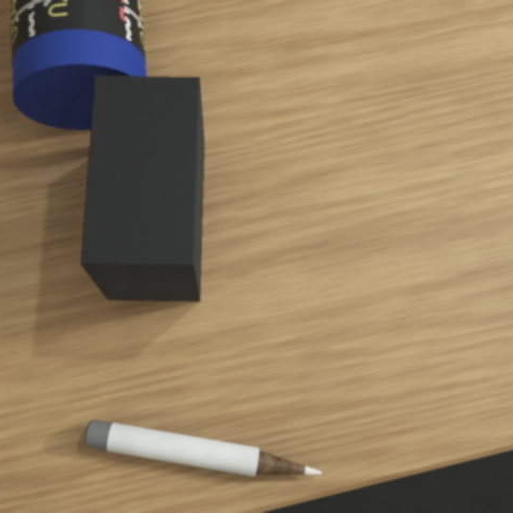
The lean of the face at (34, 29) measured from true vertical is 62°.
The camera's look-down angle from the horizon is 74°.
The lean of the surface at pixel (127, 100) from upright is 90°.
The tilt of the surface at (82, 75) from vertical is 0°.
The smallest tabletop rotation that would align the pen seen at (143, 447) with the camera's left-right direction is 9°.
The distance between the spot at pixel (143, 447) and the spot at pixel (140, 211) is 91 millimeters.
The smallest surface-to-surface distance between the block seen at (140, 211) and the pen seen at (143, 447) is 49 millimeters.
